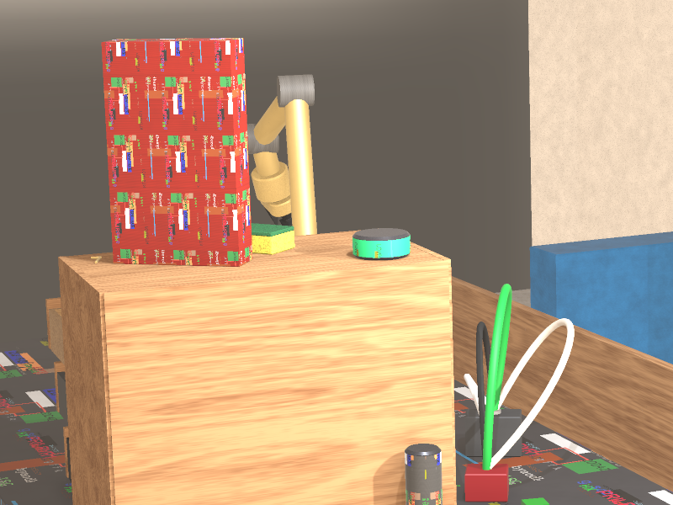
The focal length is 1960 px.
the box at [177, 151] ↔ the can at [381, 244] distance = 1 foot
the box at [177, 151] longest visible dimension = 1 foot
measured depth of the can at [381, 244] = 9 feet
